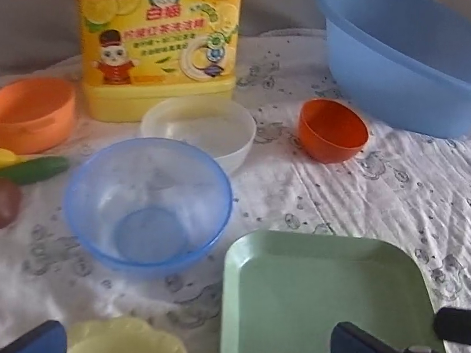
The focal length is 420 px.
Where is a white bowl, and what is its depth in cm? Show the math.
Location: (201, 131)
Edge pixels: (156, 104), (251, 147)
Span in pixels = √((251 - 156)² + (147 - 104)²) = 104 px
Physical span ≈ 8.9 cm
Distance = focal length · physical span / span in pixels = 420 · 8.9 / 104 = 35.9 cm
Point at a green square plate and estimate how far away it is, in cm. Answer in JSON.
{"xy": [321, 318], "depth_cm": 24.8}
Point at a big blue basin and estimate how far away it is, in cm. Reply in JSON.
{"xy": [416, 51], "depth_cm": 49.6}
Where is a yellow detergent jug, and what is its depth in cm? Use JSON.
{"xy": [159, 6], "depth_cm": 31.6}
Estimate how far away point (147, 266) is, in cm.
23.0
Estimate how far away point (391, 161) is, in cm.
36.7
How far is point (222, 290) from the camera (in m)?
0.25
